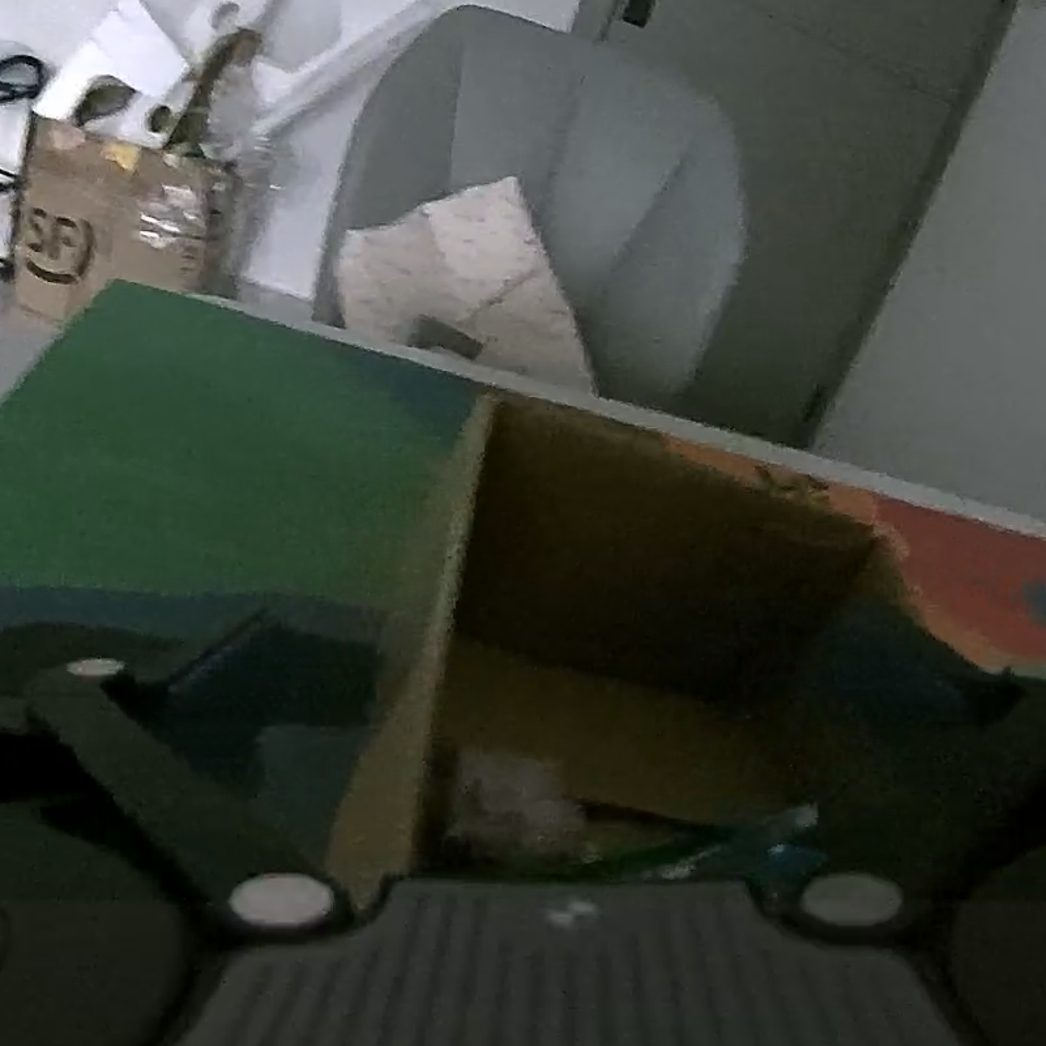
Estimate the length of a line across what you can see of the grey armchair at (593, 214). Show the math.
Physical size: about 46.3 cm
Edge pixels: (347, 148), (742, 254)
Size in pixels = sqrt((742 - 347)^2 + (254 - 148)^2) = 409 px
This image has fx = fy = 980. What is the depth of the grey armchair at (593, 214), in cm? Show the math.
Distance = focal length * physical size / size in pixels = 980 * 46.3 / 409 = 110.9 cm
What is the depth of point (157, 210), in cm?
164.3
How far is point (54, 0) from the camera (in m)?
1.703
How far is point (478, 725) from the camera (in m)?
0.321
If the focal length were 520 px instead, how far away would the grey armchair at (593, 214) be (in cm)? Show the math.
Distance = focal length * physical size / size in pixels = 520 * 46.3 / 409 = 58.9 cm
